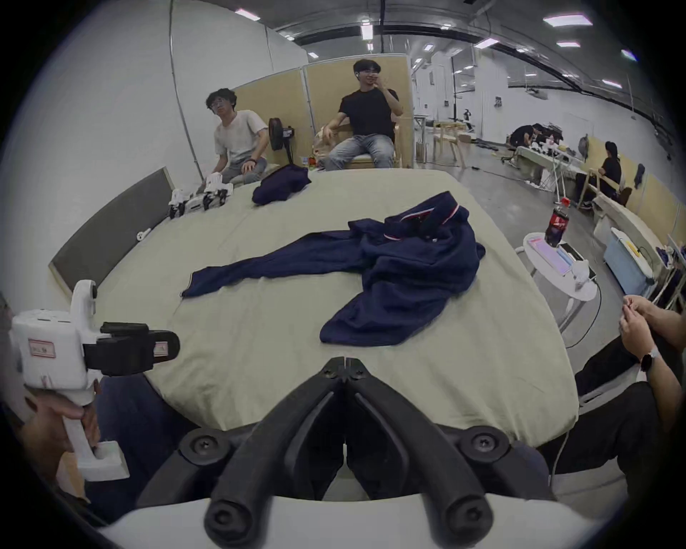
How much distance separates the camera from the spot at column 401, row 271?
13.2 inches
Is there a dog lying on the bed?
No, there is no dog on the bed.
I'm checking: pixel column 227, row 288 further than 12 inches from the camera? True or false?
true
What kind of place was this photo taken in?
It was taken in a large indoor workspace with white walls and ceiling lights.
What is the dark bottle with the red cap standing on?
The bottle is standing on the small white side table.
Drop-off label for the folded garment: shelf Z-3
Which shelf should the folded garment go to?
The folded garment should go to shelf Z-3.
